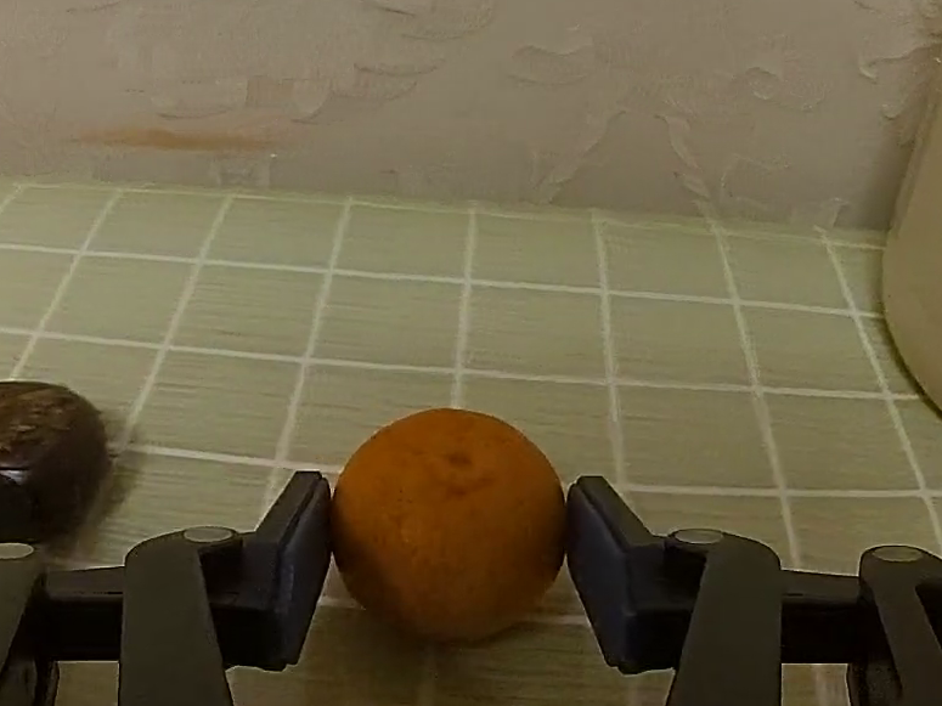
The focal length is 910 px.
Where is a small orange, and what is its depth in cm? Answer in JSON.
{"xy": [445, 504], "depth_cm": 13.0}
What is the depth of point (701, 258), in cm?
26.6
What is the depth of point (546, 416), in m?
0.215
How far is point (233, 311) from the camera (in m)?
0.241
